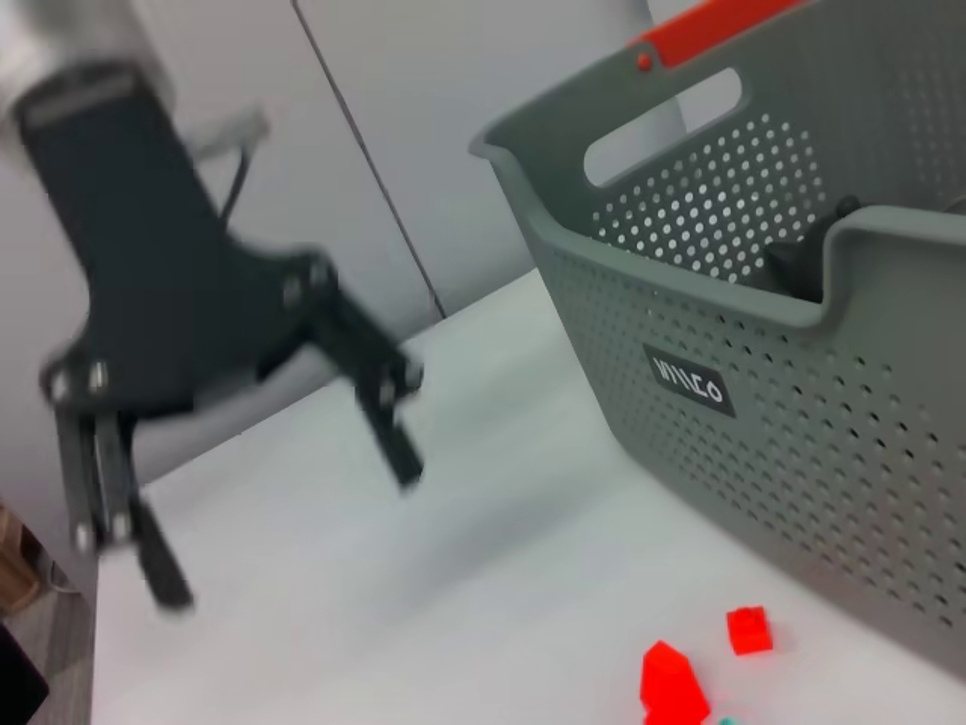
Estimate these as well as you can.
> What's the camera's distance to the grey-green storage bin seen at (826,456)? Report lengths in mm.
307 millimeters
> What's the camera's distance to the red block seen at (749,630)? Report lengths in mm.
372 millimeters
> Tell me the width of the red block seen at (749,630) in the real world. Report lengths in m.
0.016 meters
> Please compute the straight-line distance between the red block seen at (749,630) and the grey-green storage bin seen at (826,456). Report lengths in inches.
4.0 inches
